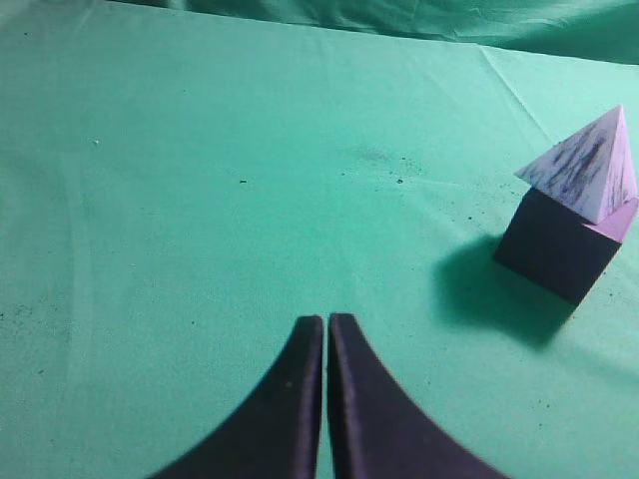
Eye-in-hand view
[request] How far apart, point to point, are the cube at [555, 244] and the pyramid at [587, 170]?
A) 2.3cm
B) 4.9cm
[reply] B)
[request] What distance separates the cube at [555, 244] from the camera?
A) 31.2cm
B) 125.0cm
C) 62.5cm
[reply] A)
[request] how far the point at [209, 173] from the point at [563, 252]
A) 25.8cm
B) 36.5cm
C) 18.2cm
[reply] A)
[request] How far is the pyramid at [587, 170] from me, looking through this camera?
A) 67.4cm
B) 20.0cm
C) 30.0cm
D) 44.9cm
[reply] C)
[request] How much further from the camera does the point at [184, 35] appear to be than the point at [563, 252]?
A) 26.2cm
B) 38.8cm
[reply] A)
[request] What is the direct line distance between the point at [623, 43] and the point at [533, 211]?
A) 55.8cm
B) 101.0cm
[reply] A)
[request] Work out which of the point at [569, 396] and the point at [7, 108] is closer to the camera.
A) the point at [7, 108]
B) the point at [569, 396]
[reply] B)
